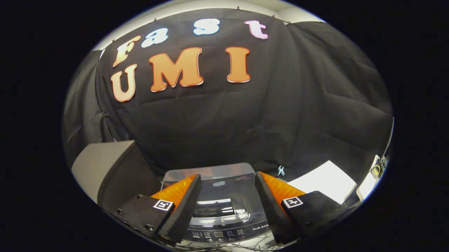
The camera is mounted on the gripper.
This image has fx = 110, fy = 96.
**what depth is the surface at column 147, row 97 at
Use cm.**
67.7

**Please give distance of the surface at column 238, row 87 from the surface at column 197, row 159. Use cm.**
79.0

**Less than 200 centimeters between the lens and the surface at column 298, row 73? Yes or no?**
Yes.

